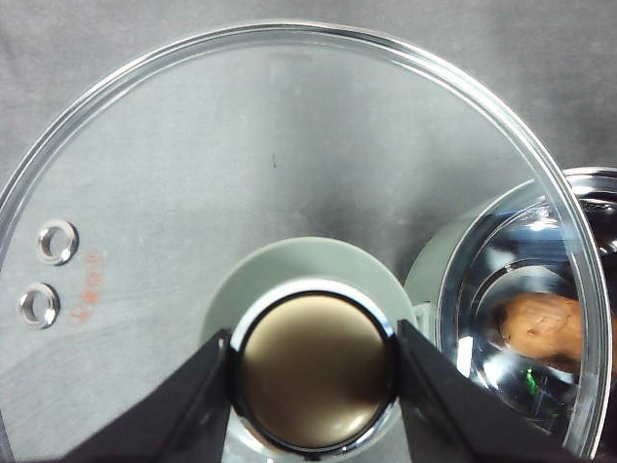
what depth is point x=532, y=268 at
352 mm.
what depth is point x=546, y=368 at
345 mm.
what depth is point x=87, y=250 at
459 mm.
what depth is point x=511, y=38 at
498 mm.
